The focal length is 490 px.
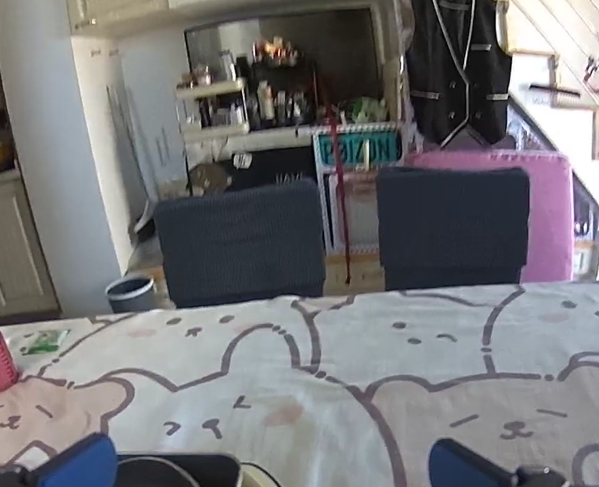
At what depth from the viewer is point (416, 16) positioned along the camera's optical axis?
1868 mm

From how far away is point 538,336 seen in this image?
1.956ft

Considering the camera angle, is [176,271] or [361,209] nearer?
[176,271]

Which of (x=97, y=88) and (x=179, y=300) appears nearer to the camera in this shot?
(x=179, y=300)

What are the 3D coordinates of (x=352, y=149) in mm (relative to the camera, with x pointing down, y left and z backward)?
(-422, -234, -2133)

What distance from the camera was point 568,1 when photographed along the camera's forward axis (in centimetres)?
181.6

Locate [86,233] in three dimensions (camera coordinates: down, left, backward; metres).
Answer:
(-0.080, 1.065, -2.293)

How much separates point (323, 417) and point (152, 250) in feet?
7.269

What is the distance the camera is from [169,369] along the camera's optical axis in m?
0.616

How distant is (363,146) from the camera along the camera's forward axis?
2.126 meters

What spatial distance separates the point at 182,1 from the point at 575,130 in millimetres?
1855

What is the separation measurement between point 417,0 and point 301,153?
87.6 centimetres

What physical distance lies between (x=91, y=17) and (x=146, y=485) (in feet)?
7.111

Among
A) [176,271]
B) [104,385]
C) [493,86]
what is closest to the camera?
[104,385]

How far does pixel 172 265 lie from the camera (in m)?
1.138

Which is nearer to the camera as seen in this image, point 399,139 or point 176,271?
point 176,271

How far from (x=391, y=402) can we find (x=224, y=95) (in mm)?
1983

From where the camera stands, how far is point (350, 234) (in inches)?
89.93

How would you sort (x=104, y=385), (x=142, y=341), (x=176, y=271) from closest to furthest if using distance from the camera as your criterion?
(x=104, y=385), (x=142, y=341), (x=176, y=271)

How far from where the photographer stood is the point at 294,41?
2.390m

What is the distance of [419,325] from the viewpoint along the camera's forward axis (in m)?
0.660

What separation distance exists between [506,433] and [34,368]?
2.158 ft

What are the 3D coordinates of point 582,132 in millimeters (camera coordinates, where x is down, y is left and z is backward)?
(-583, -1345, -2021)
